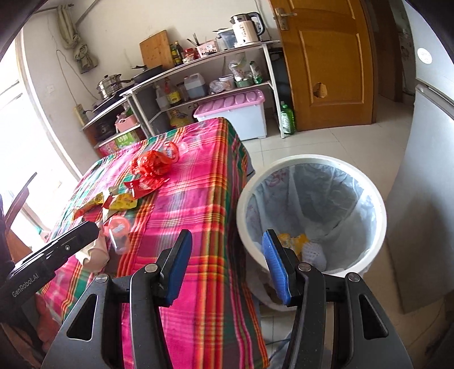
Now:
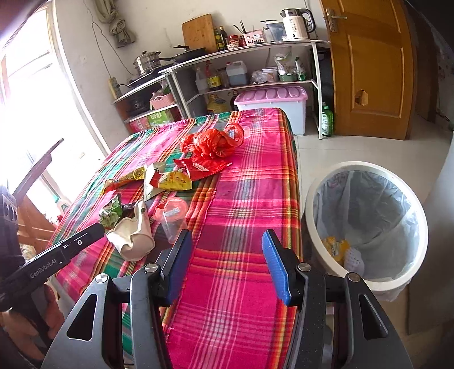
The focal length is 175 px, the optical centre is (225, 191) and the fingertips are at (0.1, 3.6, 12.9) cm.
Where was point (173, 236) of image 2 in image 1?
[121, 248]
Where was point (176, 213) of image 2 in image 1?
[122, 228]
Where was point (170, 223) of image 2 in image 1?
[118, 238]
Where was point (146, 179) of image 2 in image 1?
[103, 203]
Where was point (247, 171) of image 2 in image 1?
[180, 184]
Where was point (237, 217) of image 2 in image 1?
[168, 227]
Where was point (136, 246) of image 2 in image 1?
[93, 259]
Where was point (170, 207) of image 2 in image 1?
[115, 224]
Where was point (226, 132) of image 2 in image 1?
[163, 151]
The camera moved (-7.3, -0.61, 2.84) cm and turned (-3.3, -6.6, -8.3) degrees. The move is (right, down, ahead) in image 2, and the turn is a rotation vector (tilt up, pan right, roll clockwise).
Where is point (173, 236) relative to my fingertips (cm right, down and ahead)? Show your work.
Match in image 1: (121, 248)
Lens distortion: too large to triangulate
Depth ≈ 20.0 cm
Right of the camera ≈ -6.4 cm
Down from the camera ≈ 5.4 cm
Offset = (right, down, depth) - fingertips = (-6.4, 5.4, 20.0) - (0.1, 3.6, 12.9) = (-6.5, 1.8, 7.1) cm
Between the fingers? no
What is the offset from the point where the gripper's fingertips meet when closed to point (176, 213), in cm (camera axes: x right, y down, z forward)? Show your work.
Match in image 1: (122, 228)
Lens distortion: too large to triangulate
Depth ≈ 20.1 cm
Right of the camera ≈ -5.8 cm
Down from the camera ≈ 2.6 cm
Offset = (right, down, depth) - fingertips = (-5.8, 2.6, 20.1) - (0.1, 3.6, 12.9) = (-5.9, -1.0, 7.2) cm
Between the fingers? no
